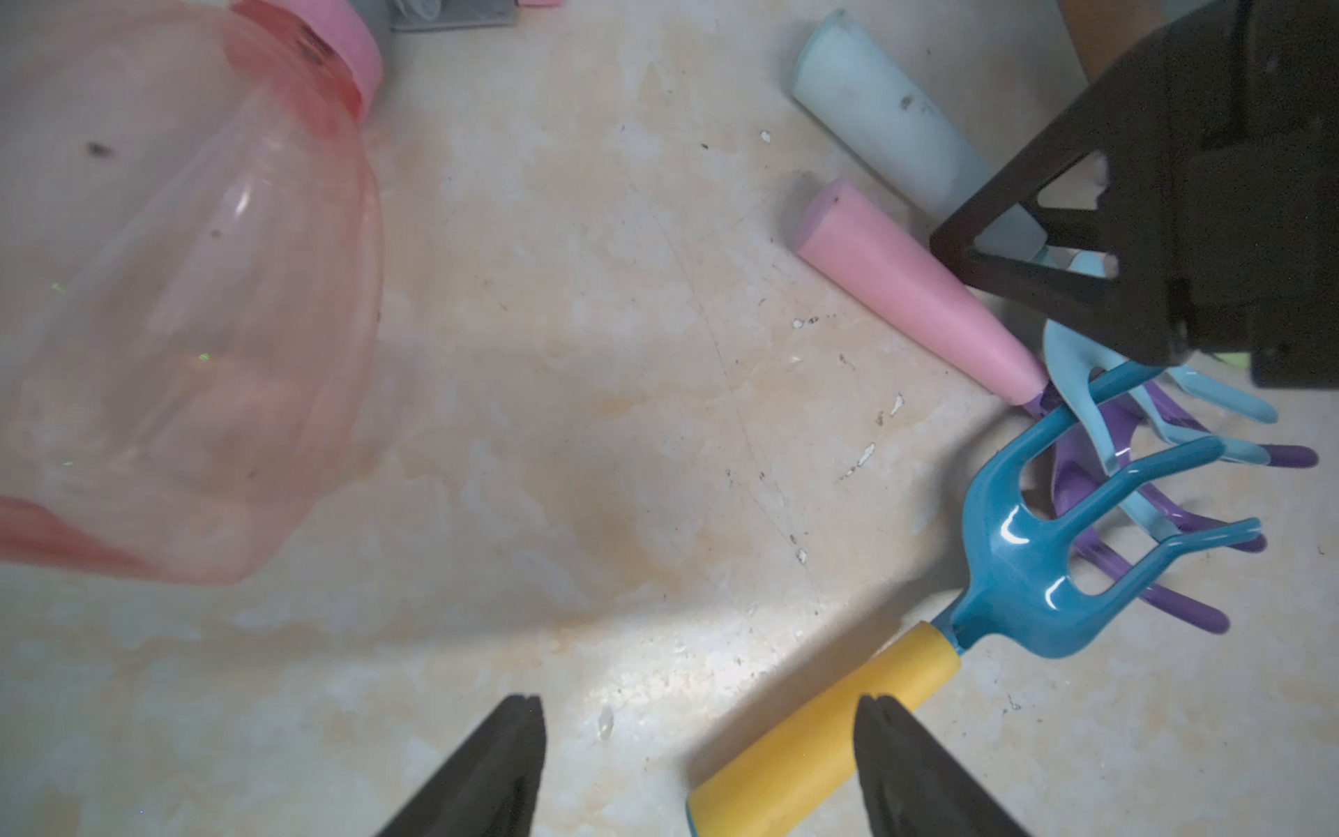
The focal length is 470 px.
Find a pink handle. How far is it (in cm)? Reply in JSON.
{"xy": [848, 239], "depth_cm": 15.1}
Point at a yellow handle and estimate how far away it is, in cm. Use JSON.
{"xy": [769, 789], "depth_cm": 15.2}
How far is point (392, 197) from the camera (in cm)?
14.6
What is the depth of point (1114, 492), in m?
0.163
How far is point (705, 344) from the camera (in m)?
0.162
